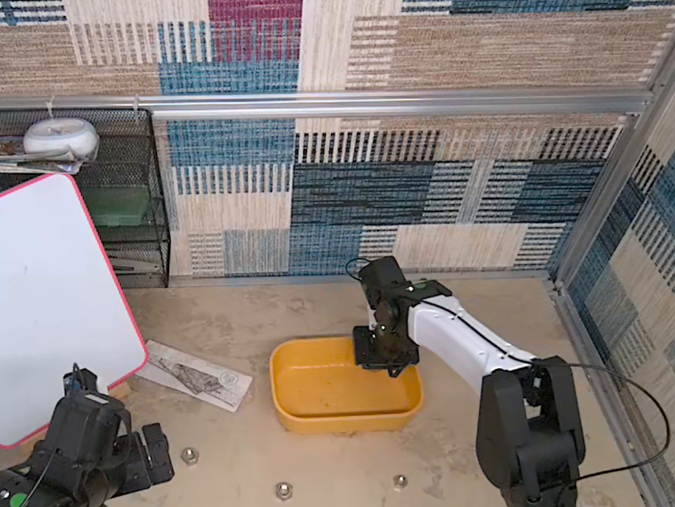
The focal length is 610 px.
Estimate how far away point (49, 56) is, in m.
0.904
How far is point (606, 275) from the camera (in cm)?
113.0
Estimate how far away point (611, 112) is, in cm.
99.4
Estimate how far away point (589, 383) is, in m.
1.081
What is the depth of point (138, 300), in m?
1.210
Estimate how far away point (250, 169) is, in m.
1.081
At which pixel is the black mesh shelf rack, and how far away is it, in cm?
(110, 155), 104.4 cm
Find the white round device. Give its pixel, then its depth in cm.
(68, 137), 90.4 cm
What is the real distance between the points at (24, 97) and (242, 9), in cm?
36.2
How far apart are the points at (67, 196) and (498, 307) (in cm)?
82.2
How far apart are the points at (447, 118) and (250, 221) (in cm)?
38.8
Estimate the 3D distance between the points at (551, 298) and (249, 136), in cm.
68.3
